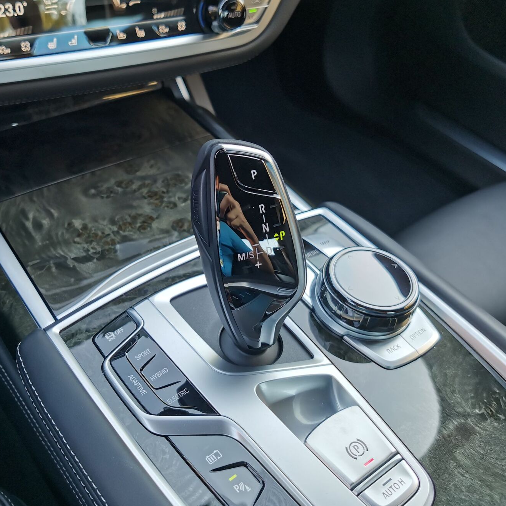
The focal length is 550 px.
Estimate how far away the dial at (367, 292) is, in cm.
31.7
